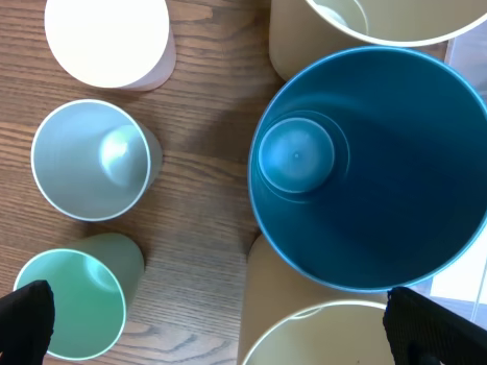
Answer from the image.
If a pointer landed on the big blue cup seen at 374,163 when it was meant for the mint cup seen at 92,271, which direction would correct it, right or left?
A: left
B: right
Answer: A
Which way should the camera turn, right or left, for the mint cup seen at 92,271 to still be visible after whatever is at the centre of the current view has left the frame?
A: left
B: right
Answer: A
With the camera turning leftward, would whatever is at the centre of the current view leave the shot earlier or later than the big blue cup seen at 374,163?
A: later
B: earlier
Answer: A
